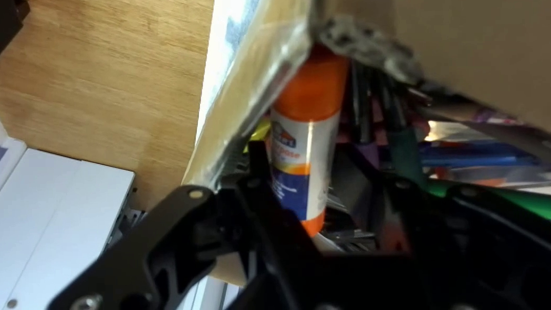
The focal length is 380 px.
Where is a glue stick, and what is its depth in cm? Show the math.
Position in the image: (307, 142)
Opposite edges: (266, 136), (333, 146)
Apparent size = sqrt((333 - 266)**2 + (146 - 136)**2) = 68 px
Physical size ~ 2.7 cm
Depth = focal length * physical size / apparent size = 380 * 2.7 / 68 = 15.1 cm
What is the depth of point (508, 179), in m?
0.167
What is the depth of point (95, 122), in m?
2.188
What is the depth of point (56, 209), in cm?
239.0
